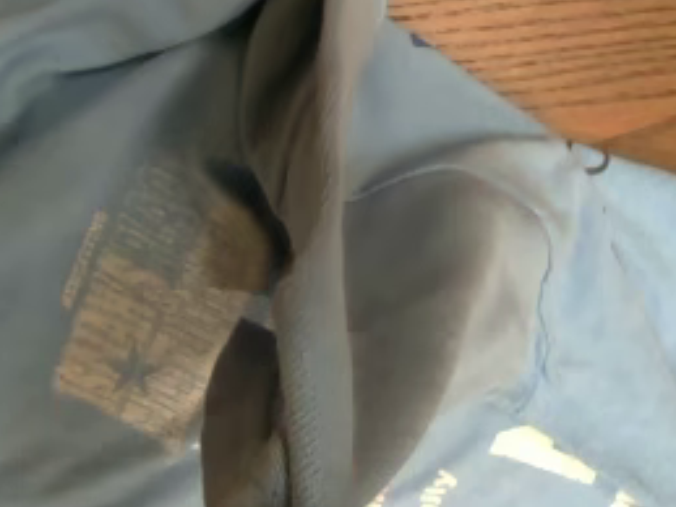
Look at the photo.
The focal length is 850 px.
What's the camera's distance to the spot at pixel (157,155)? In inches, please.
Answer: 10.5
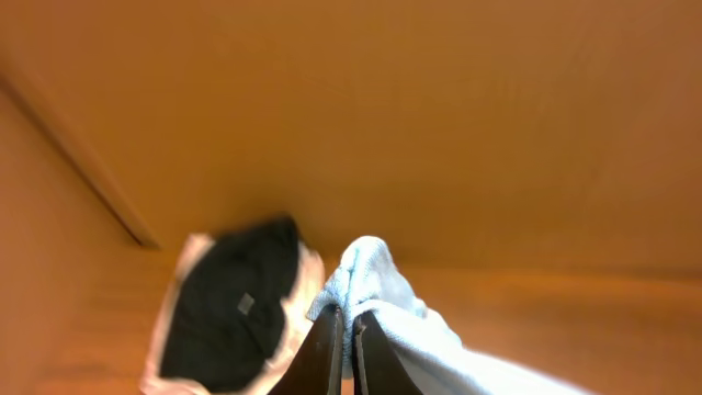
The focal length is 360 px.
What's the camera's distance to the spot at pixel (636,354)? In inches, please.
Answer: 25.1
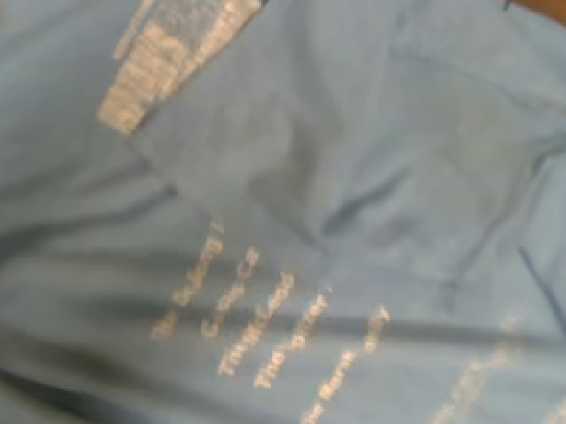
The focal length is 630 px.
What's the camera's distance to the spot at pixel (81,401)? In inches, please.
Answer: 12.2
